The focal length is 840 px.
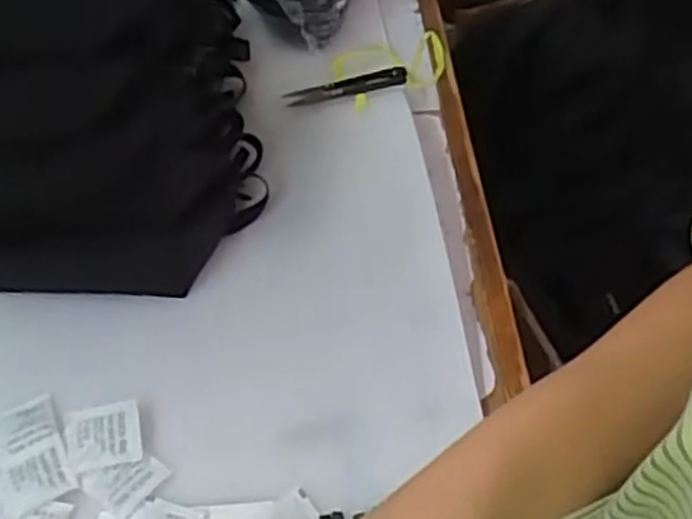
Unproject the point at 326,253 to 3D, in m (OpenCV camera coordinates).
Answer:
(-0.014, -0.004, 0.582)

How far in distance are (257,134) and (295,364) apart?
18.8 cm

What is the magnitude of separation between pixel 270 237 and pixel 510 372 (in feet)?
0.615

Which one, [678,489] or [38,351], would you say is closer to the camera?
[678,489]

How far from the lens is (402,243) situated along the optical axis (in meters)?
0.591

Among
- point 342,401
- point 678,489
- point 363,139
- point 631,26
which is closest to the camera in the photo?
point 678,489

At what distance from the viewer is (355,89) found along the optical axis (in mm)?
665

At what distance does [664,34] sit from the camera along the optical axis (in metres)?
0.920

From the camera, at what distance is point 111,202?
50.8 centimetres

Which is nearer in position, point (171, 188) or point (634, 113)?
point (171, 188)

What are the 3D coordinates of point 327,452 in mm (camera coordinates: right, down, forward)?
(-11, 114, 497)

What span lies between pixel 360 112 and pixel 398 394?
0.240 metres

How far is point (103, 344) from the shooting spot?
0.532 m

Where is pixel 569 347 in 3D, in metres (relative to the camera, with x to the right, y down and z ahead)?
(0.258, 0.102, 0.965)

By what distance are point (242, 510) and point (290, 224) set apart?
204 millimetres

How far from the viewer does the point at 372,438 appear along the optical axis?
506 mm

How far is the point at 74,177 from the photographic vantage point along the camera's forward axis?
1.598ft

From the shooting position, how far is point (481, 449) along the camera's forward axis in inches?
12.36

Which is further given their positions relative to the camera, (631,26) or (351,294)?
(631,26)

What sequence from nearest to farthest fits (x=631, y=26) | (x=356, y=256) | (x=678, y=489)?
1. (x=678, y=489)
2. (x=356, y=256)
3. (x=631, y=26)

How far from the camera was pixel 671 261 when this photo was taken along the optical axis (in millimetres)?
917

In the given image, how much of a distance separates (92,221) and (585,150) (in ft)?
2.065

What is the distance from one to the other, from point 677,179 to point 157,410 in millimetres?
664
